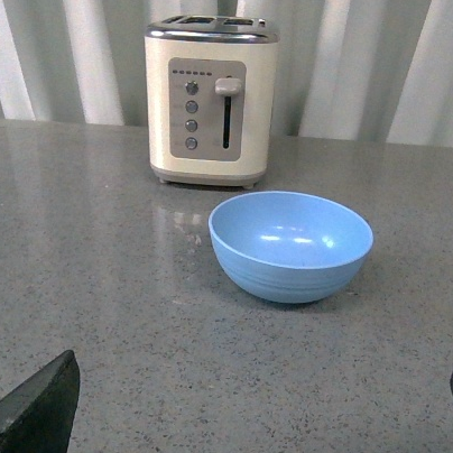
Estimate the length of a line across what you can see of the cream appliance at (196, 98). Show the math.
Physical size ≈ 14.1 cm
Edge pixels: (148, 95), (271, 104)
Size in pixels = √((271 - 148)² + (104 - 95)²) = 123 px
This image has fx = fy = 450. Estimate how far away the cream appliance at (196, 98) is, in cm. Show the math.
Depth = focal length · physical size / size in pixels = 450 · 14.1 / 123 = 51.6 cm
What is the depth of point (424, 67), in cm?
71.5
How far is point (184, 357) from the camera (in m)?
0.32
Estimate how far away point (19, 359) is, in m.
0.31
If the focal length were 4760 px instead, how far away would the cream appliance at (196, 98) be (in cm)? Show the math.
Depth = focal length · physical size / size in pixels = 4760 · 14.1 / 123 = 545.7 cm
